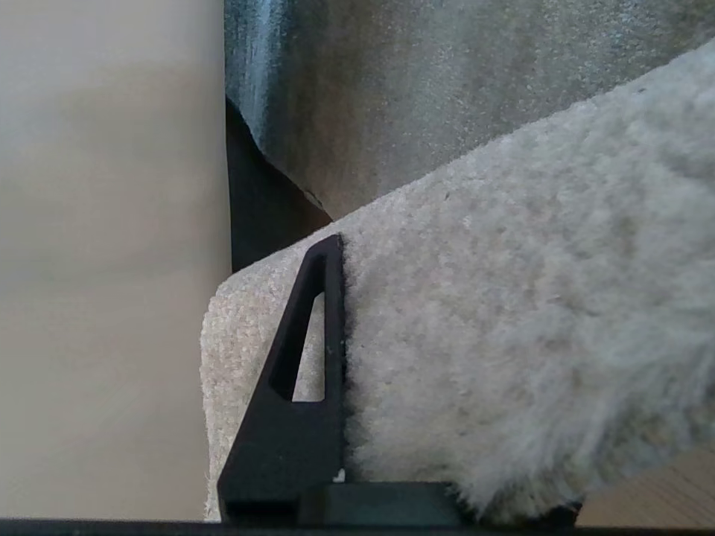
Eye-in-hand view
Query: Is the point at [79, 345] at less than 10 centimetres from the camera?
A) No
B) Yes
Result: A
Query: Which of the point at [144, 112] and the point at [160, 379] is the camera farther from?
A) the point at [160, 379]
B) the point at [144, 112]
Result: A
Query: Find how much deeper the point at [123, 427] is than the point at [55, 40] in this image.
A) 16.4 centimetres
B) 25.2 centimetres
Result: A
Query: What's the depth of the point at [189, 378] in this frame?
A) 63.0 centimetres
B) 203.1 centimetres
C) 35.1 centimetres
D) 113.1 centimetres
Result: C
Query: What's the as-the-crow-flies distance from the point at [189, 378] to the point at [160, 379]?
A) 10.5 centimetres
B) 5.2 centimetres
C) 1.3 centimetres
D) 2.6 centimetres
Result: D
